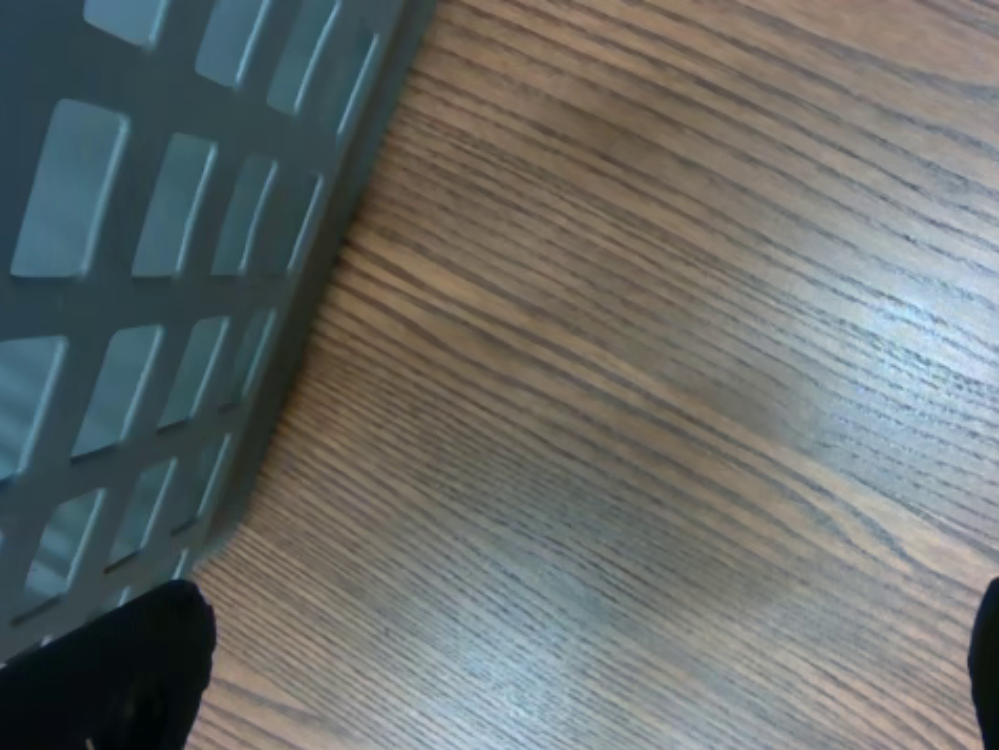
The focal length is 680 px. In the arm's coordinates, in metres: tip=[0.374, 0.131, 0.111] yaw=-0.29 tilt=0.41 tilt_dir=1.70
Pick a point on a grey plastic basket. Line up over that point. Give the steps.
Grey plastic basket: pixel (89, 274)
Where the gripper would land: (638, 459)
Error right in the image ≈ -0.080 m
Error up in the image ≈ 0.049 m
Image right, in the arm's axes = (cos(yaw), sin(yaw)) = (cos(-0.29), sin(-0.29)) = (0.958, -0.286)
Image up, in the arm's axes = (-sin(yaw), cos(yaw)) = (0.286, 0.958)
Move = error right × image right + error up × image up = -0.080 × (0.958, -0.286) + 0.049 × (0.286, 0.958) = (-0.063, 0.070) m
Target = tip + move = (0.374, 0.131) + (-0.063, 0.070) = (0.311, 0.201) m
Length of the move = √((-0.063)² + 0.070²) = 0.094 m
Lined up already (within 0.02 m)? 0.094 ≥ 0.02, so no
